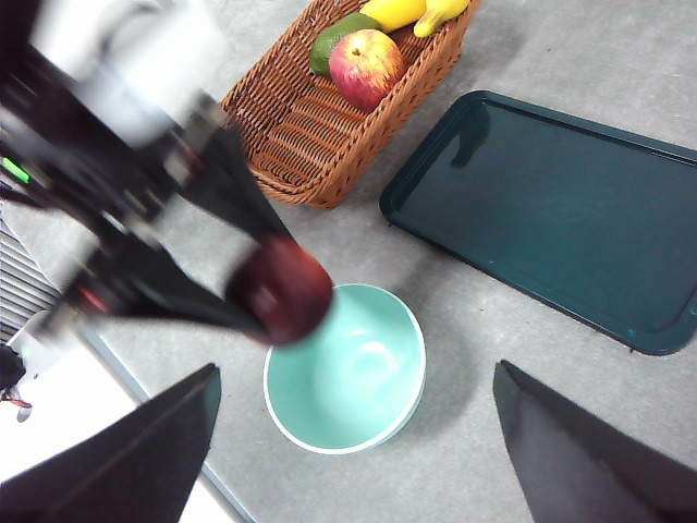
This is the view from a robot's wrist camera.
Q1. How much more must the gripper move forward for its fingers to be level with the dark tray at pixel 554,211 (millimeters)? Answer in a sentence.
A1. Measured along the approach axis, the fingertips are short of the dark tray at pixel 554,211 by 279 mm.

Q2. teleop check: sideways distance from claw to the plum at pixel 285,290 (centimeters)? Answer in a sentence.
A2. Lining my fingers up with the plum at pixel 285,290 takes a sideways move of 3.4 cm left.

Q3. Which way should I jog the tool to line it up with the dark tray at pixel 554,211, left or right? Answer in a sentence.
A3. To line up with the dark tray at pixel 554,211, the gripper must shift right.

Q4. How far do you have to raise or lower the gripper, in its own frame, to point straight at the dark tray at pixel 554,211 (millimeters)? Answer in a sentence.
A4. For the arm to point straight at the dark tray at pixel 554,211, its up/down shift in gripper coordinates is 35 mm down.

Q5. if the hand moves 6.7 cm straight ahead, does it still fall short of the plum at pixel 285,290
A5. Yes.

